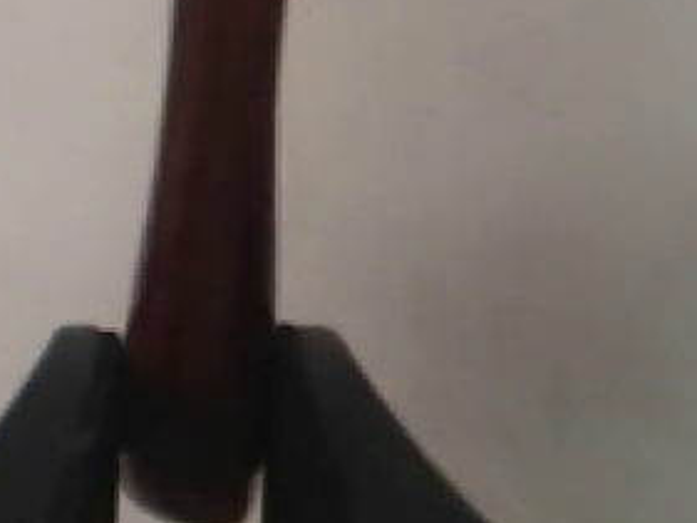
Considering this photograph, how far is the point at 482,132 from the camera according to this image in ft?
0.87

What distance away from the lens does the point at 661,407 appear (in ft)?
1.10

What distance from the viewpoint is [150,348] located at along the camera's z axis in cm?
11.3

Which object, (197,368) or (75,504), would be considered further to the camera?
(197,368)

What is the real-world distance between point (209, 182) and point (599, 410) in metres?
0.24

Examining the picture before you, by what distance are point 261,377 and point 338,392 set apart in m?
0.01

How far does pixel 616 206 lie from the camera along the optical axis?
0.29m

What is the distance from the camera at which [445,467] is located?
0.31 m

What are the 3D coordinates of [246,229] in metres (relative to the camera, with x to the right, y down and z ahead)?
(-0.009, -0.003, 0.107)

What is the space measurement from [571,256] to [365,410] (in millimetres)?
200

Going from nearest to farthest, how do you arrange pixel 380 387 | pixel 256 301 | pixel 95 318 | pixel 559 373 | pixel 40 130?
1. pixel 256 301
2. pixel 40 130
3. pixel 95 318
4. pixel 380 387
5. pixel 559 373

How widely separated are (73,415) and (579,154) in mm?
202

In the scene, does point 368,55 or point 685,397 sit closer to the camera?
point 368,55

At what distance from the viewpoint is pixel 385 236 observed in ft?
0.87

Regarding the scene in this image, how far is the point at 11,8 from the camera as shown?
0.20m

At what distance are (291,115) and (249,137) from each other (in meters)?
0.14

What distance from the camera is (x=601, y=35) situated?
270mm

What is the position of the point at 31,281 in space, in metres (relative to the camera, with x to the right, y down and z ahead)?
(-0.060, 0.004, 0.228)

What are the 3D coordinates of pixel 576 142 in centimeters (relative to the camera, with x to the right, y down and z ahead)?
(5.1, -2.7, 28.0)

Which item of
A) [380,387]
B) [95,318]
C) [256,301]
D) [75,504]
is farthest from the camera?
[380,387]

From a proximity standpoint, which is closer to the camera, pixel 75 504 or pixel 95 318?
pixel 75 504

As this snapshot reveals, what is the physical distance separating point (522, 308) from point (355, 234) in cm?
5.3

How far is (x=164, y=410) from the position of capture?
11.5cm
